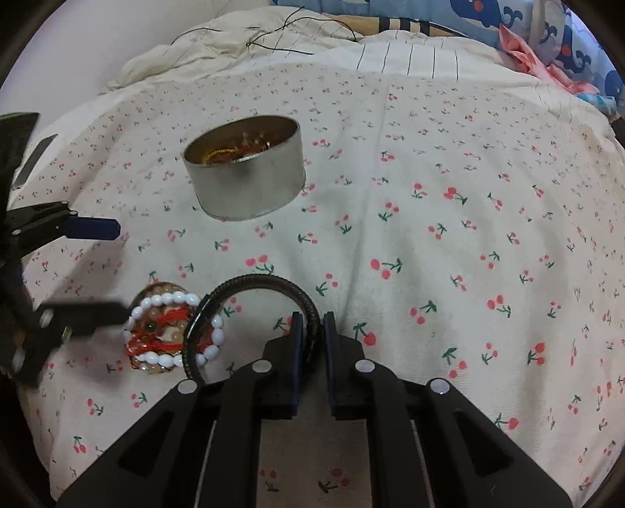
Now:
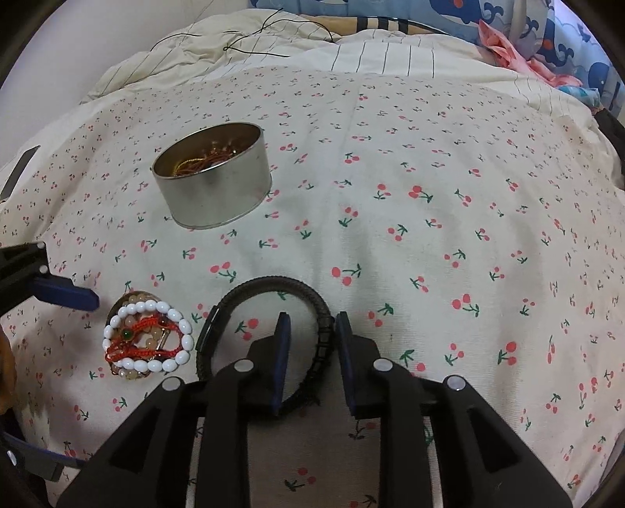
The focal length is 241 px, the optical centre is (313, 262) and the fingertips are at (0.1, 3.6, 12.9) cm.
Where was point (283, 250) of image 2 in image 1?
[322, 245]
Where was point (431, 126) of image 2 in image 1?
[460, 129]
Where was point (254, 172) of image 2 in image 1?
[292, 164]
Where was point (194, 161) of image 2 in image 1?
[224, 152]
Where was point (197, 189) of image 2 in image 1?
[230, 179]
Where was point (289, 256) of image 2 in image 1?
[329, 251]
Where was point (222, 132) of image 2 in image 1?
[255, 123]
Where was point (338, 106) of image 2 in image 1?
[369, 105]
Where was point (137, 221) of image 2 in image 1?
[163, 210]
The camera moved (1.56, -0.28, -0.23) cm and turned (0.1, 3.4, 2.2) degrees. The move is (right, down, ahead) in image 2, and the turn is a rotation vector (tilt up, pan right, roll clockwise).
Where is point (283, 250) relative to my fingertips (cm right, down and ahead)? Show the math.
Match in image 1: (322, 245)
Lens distortion: small
Without the rotation = (322, 245) rotated by (-0.1, -3.4, -2.2) degrees = (307, 245)
Disparity in x = 307 − 283 = 24 px
Pixels from centre = 307 − 313 = -6 px
Depth = (focal length × move right − pixels from centre × move ahead) ÷ disparity = (241 × 1.56 − (-6) × (-0.23)) ÷ 24 = (375.96 − 1.38) ÷ 24 = 374.58 ÷ 24 = 15.6 cm
Right of the camera = (x − centre x) × depth ÷ focal length = (283 − 313) × 15.6 ÷ 241 = -1.9 cm
Down from the camera = (y − centre y) × depth ÷ focal length = (250 − 262) × 15.6 ÷ 241 = -0.8 cm
From the fingertips = (right, down, depth) − fingertips = (-1.9, -0.8, 15.6) − (0.1, 3.6, 12.9) = (-2.0, -4.4, 2.7) cm
Is that point where the fingertips would close? no
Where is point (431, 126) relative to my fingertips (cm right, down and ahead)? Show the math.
Match in image 1: (460, 129)
Lens distortion: too large to triangulate
Depth by eye ≈ 22.0 cm
Right of the camera ≈ 13.6 cm
Down from the camera ≈ -15.7 cm
From the fingertips = (right, down, depth) − fingertips = (13.6, -15.7, 22.0) − (0.1, 3.6, 12.9) = (13.5, -19.3, 9.1) cm
Is that point where the fingertips would close? no
